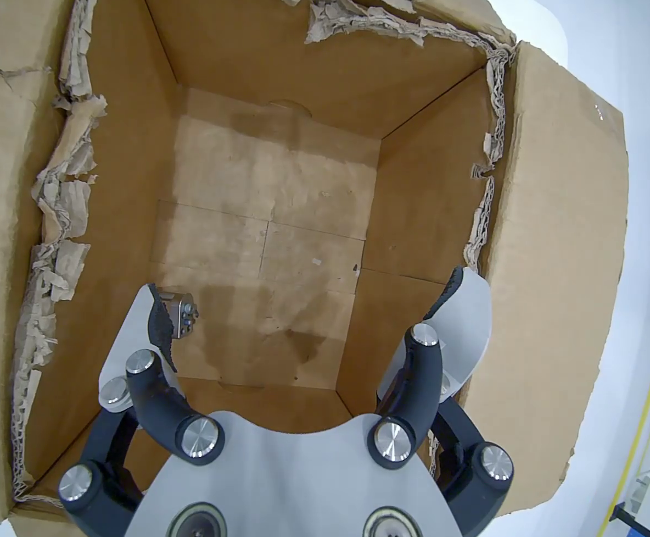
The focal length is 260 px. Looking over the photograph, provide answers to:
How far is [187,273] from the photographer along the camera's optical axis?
0.256m

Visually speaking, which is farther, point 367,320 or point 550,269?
point 367,320

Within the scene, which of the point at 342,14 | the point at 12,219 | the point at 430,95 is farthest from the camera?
the point at 430,95

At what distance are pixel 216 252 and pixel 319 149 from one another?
0.152 m

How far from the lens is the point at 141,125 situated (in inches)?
6.79

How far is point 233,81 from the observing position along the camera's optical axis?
0.727 ft

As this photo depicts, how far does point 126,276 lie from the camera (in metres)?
0.193

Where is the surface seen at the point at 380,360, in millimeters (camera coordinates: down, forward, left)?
(84, 243, -45)

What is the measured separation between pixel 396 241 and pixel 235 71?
0.642 ft

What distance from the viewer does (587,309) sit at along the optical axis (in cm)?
18.9

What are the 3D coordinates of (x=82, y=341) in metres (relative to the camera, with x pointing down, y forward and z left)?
(0.043, 0.144, 0.142)

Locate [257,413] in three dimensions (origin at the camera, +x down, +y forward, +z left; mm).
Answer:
(134, 243, 64)

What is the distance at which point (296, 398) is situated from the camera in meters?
0.278

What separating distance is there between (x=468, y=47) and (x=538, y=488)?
30.0 centimetres

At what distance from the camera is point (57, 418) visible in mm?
129

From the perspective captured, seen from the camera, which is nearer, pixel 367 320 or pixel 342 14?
pixel 342 14

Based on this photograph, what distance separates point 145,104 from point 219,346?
0.714 feet

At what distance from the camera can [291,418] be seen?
0.250m

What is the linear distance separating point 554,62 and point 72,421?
375 millimetres

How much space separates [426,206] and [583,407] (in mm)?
187

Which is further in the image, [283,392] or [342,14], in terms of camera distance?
[283,392]

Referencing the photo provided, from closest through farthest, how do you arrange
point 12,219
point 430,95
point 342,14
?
point 12,219 < point 342,14 < point 430,95

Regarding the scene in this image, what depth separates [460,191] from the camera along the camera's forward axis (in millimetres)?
181
